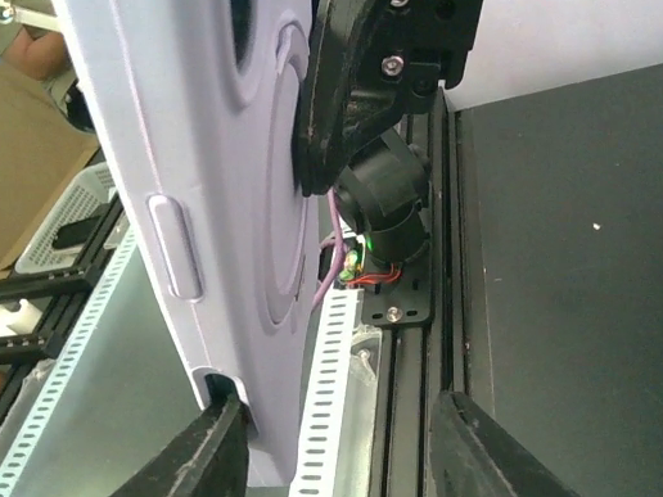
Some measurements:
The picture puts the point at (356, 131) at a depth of 14.3 cm.
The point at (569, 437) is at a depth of 37.8 cm.
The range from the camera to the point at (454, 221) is 56.6 cm.
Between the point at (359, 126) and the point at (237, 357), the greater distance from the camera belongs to the point at (359, 126).
